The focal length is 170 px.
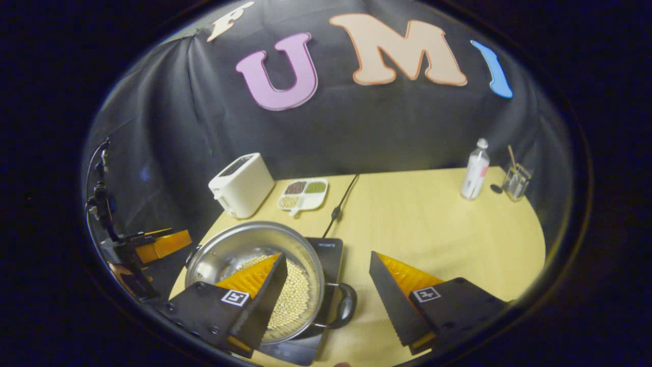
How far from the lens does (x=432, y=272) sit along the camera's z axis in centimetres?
23.1

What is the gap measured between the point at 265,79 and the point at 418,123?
0.504 m

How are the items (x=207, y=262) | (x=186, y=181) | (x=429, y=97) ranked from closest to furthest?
1. (x=207, y=262)
2. (x=429, y=97)
3. (x=186, y=181)

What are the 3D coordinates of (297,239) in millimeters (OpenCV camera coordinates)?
(-45, 89, 232)

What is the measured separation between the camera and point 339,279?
0.284 metres

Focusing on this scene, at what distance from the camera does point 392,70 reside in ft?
1.023

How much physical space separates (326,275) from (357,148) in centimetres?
43.0

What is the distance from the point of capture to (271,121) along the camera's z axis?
49.8 centimetres

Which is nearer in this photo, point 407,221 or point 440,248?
point 440,248

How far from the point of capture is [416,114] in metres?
0.389

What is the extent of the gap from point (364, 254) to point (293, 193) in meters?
0.332

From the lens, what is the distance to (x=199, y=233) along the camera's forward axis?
50.5 cm

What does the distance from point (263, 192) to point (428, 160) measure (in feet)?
2.008

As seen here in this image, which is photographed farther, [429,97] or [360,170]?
[360,170]

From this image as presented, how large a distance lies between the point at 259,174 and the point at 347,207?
1.124 feet

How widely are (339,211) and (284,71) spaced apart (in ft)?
1.648

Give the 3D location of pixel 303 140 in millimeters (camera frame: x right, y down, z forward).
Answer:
(-78, -181, 533)

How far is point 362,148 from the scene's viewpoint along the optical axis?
20.17 inches

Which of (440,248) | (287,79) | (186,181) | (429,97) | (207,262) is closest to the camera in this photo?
(207,262)

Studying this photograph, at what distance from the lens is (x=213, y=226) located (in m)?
0.480

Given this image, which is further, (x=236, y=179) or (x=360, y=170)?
(x=360, y=170)

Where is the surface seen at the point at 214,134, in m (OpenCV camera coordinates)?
(-0.501, -0.264, 0.566)

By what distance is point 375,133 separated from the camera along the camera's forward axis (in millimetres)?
466
